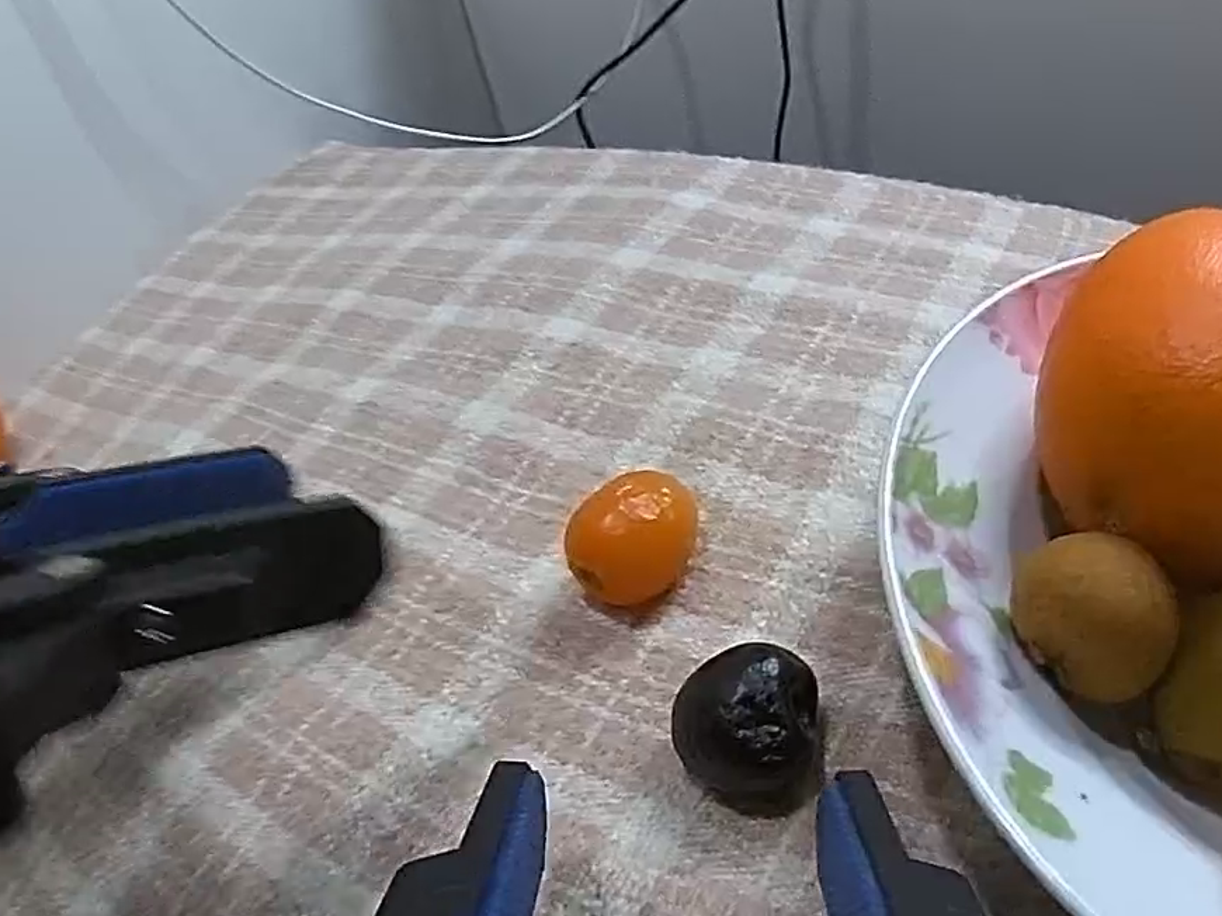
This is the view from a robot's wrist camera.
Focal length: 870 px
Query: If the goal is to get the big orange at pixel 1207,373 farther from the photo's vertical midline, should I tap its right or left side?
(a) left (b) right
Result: (a)
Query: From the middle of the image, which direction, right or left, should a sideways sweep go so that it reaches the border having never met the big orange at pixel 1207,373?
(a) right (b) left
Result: (b)
